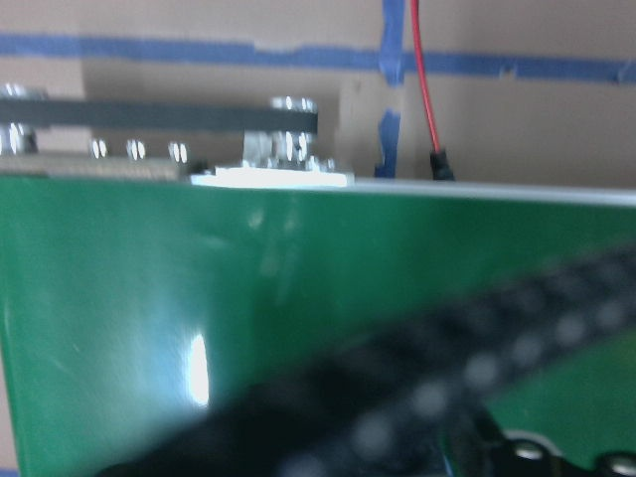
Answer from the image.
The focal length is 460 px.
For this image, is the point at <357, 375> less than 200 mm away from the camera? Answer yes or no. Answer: yes
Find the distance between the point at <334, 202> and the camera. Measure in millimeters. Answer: about 154 mm
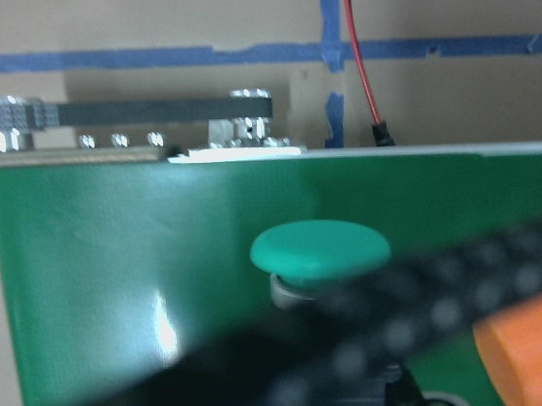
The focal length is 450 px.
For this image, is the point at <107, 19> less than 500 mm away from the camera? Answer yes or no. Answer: yes
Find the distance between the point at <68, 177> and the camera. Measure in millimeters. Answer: about 184 mm
